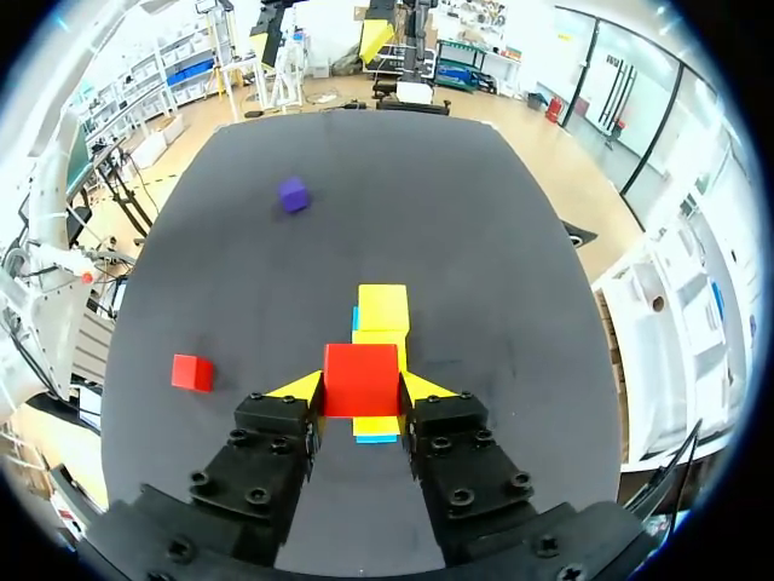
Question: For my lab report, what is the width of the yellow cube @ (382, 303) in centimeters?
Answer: The real width of the yellow cube @ (382, 303) is roughly 3.0 cm.

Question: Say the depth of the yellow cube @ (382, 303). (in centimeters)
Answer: Judging by eye, the yellow cube @ (382, 303) is 15.5 cm from the camera.

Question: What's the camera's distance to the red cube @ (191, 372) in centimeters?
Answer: Measured from the camera, the red cube @ (191, 372) is 17.6 cm away.

